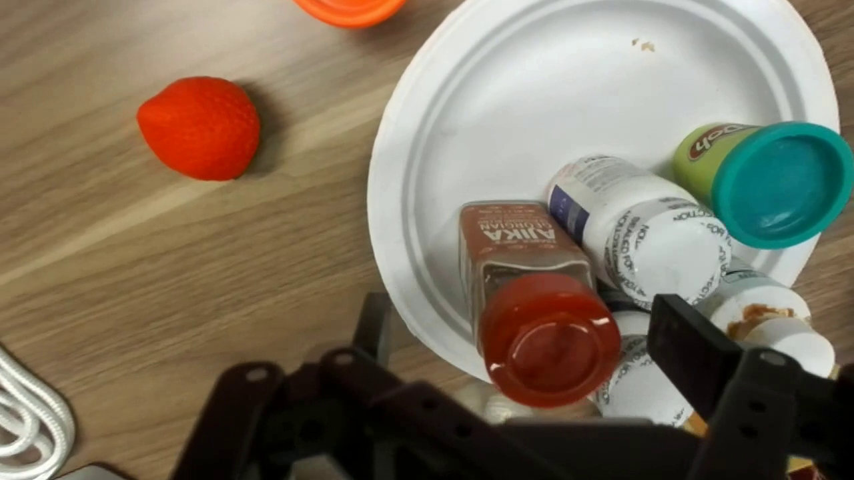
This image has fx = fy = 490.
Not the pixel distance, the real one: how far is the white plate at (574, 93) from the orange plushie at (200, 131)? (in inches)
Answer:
6.4 inches.
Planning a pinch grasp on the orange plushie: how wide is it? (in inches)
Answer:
1.7 inches.
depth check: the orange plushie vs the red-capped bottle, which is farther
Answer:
The orange plushie.
